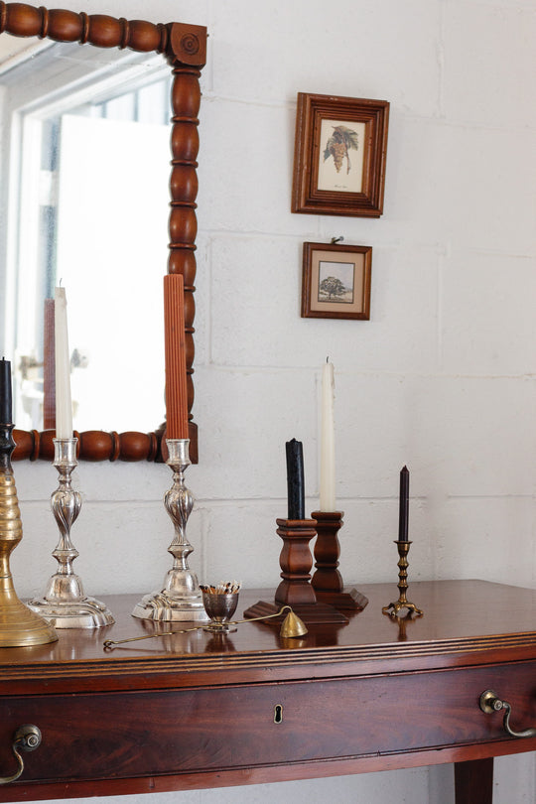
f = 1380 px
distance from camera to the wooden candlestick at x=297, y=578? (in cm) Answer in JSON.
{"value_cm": 176.8}
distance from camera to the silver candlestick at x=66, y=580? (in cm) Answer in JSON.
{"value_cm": 172.8}
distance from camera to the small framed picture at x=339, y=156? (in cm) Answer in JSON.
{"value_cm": 213.0}
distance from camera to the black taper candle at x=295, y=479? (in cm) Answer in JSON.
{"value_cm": 176.3}
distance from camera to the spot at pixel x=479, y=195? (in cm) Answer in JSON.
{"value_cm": 222.9}
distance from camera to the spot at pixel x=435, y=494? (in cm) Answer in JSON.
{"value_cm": 218.6}
